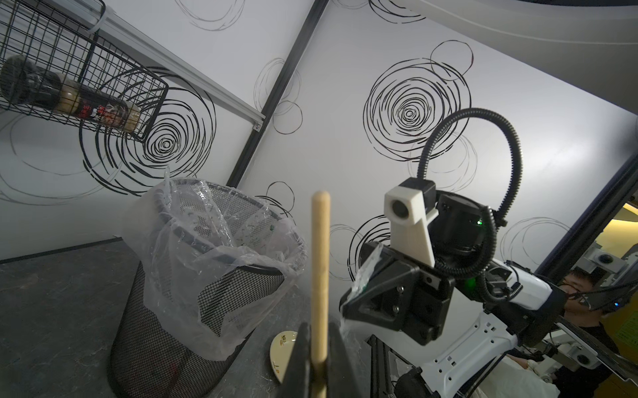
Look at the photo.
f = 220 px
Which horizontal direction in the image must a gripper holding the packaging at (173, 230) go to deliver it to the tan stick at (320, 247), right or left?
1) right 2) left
1
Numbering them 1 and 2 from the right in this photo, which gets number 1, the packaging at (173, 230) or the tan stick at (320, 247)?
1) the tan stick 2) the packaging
1
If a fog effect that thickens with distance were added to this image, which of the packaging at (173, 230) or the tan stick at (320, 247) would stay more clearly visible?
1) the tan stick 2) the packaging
1
